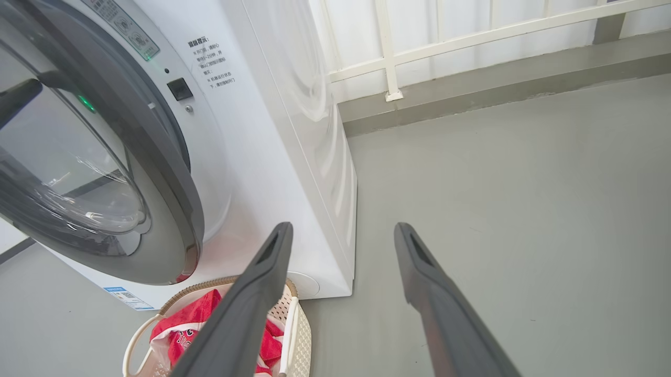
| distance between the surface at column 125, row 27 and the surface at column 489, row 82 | 128 cm |
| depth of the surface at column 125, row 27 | 27 cm |
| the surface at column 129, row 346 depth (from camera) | 45 cm |
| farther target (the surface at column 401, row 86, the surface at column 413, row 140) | The surface at column 401, row 86 |
